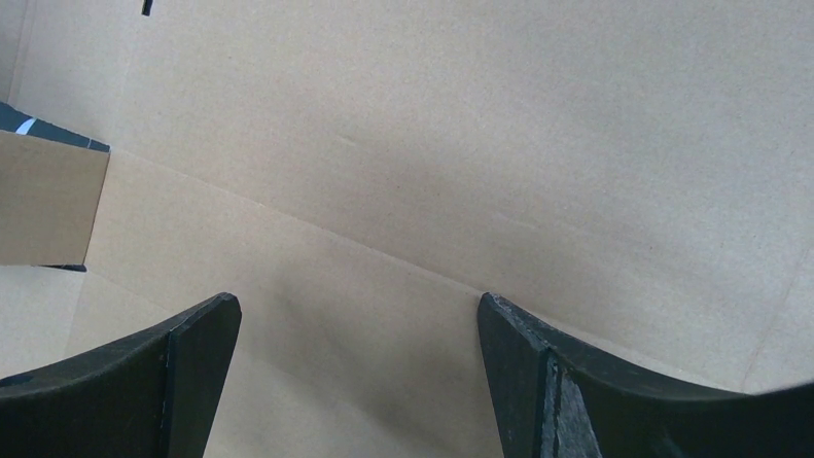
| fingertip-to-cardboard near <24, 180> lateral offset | left: 0.134 m |
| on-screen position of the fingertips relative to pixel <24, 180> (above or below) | below |
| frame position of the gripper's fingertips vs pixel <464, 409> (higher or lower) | higher |
